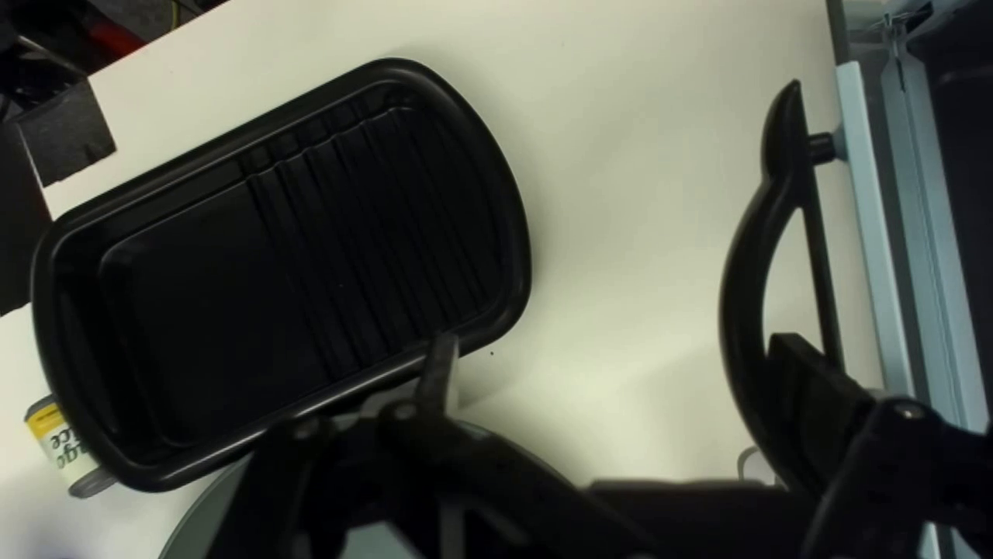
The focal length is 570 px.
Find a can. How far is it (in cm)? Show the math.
Pixel: (71, 446)
Edges: (32, 405), (97, 493)
Size in the image = sqrt((97 - 32)**2 + (493 - 405)**2) = 109 px
Actual size ~ 5.7 cm
Depth = focal length * actual size / size in the image = 570 * 5.7 / 109 = 29.8 cm
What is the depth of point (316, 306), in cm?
31.0
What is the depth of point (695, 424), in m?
0.29
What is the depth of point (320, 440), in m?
0.10
